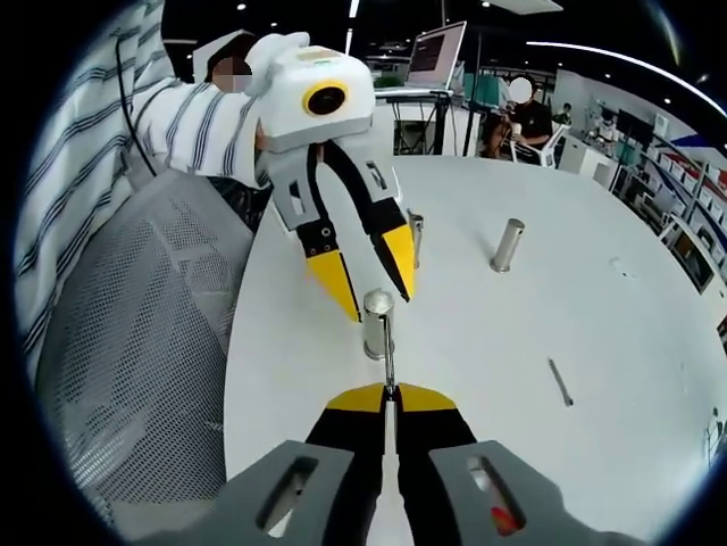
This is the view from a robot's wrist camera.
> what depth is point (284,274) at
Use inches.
10 inches
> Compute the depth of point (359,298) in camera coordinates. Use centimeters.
23 centimeters
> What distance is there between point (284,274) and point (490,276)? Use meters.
0.23 meters
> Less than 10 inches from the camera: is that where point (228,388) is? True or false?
true
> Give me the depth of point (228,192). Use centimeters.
63 centimeters
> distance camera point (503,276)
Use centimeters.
25 centimeters
